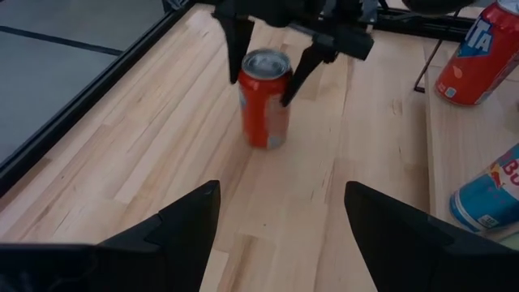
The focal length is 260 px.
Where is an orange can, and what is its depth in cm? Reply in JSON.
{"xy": [265, 73], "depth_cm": 27.7}
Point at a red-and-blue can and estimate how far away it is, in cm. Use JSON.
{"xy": [483, 61], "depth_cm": 30.7}
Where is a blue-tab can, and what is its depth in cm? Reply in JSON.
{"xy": [483, 203], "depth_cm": 22.6}
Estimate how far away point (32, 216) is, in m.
0.30
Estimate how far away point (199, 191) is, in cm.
9.2
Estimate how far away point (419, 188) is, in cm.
33.4
